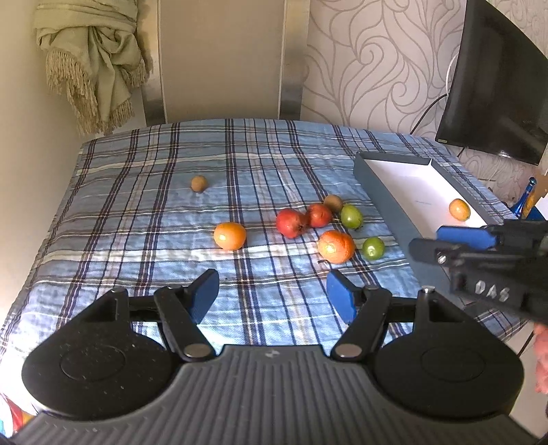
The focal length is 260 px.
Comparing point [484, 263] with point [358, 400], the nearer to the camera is point [358, 400].
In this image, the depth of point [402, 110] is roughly 26 inches.
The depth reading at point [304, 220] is 12 inches.
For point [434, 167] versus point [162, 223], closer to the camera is point [162, 223].
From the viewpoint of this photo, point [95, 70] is 13 inches away.
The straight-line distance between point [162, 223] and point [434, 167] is 18 inches.
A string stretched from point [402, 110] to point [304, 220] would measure 24 inches.
